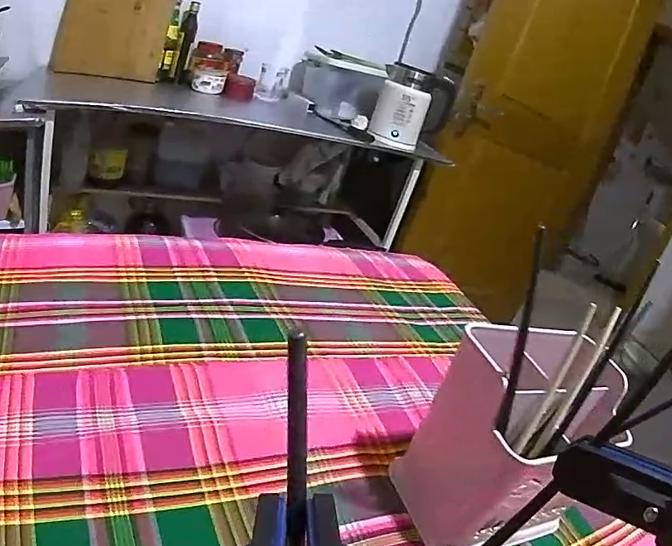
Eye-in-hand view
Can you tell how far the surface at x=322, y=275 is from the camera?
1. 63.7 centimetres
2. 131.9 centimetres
1. 63.7 centimetres
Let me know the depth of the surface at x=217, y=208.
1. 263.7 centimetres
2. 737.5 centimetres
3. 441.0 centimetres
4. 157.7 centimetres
4. 157.7 centimetres
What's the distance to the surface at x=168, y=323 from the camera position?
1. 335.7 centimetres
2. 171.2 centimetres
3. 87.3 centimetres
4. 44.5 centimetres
4. 44.5 centimetres
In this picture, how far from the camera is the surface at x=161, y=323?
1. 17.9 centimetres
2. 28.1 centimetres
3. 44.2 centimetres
3. 44.2 centimetres
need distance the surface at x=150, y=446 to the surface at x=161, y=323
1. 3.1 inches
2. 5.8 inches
2. 5.8 inches
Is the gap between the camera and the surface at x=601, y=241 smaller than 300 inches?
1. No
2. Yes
2. Yes
